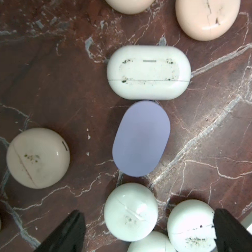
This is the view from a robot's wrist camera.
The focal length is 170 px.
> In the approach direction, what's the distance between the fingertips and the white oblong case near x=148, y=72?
about 2.7 inches
